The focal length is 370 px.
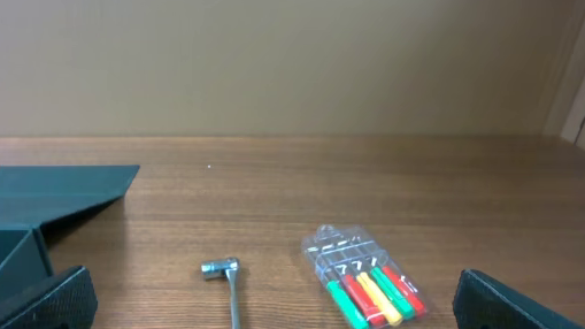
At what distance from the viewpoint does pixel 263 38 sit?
0.553 meters

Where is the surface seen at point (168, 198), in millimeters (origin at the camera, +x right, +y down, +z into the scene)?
(-154, 41, 456)

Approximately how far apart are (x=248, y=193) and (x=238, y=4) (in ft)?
0.902

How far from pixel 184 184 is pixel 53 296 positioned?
0.418 meters

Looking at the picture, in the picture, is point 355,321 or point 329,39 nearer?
point 355,321

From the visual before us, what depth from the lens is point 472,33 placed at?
58.0 centimetres

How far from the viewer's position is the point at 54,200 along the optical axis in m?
0.432

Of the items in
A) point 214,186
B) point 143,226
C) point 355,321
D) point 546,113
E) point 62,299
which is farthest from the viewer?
point 546,113

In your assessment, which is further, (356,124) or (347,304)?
(356,124)

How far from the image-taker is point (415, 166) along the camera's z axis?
55.9 centimetres

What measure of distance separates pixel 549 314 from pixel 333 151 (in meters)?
0.521

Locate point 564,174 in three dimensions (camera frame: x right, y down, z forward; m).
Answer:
(0.397, 0.014, 0.559)

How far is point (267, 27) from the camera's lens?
0.546 meters

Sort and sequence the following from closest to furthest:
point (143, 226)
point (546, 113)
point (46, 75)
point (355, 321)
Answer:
1. point (355, 321)
2. point (143, 226)
3. point (46, 75)
4. point (546, 113)

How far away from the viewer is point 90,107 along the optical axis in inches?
22.89

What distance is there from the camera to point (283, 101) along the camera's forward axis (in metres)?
0.606

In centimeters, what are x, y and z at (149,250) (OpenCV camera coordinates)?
(-14.5, 8.6, 37.4)

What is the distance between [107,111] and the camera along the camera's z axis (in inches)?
23.12

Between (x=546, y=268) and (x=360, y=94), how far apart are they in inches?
13.66

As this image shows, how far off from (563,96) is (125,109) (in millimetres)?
737

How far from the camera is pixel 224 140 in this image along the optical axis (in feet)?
1.991

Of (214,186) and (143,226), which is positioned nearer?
(143,226)

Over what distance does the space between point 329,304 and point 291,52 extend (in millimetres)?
380
